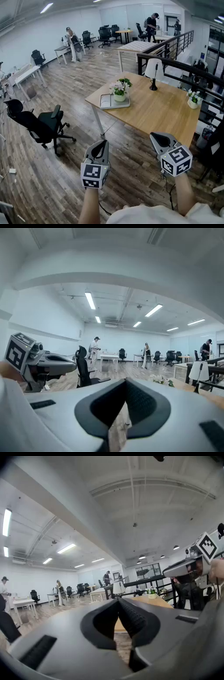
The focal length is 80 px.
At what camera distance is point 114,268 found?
2.764 feet

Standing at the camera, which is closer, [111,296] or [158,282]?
[158,282]

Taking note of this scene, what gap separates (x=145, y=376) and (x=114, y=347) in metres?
3.350

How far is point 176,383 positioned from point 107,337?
5473mm

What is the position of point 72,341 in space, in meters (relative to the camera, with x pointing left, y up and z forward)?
(2.447, -0.125, 4.759)

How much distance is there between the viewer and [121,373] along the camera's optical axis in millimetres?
3472

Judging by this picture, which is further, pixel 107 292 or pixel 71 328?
pixel 71 328

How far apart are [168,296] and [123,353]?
5.138 m

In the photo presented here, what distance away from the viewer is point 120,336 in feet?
19.743

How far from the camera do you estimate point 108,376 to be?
3.061 metres

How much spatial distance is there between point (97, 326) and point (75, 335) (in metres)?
1.888

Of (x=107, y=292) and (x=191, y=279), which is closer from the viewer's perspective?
(x=191, y=279)

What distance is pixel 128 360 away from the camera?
5.844 metres

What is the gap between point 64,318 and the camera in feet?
11.686

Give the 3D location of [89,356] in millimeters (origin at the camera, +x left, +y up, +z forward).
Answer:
(1126, -826, 3953)

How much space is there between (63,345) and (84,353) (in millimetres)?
3342

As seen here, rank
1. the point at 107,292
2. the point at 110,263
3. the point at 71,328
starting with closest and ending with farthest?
the point at 110,263, the point at 107,292, the point at 71,328

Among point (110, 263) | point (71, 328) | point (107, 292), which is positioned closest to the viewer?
point (110, 263)

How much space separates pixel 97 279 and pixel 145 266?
0.751 meters

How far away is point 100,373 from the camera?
3.283 m

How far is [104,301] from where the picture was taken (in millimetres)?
3620

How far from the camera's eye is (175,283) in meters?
0.872

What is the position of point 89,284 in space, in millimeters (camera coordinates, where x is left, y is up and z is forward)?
(868, 1949, 2499)
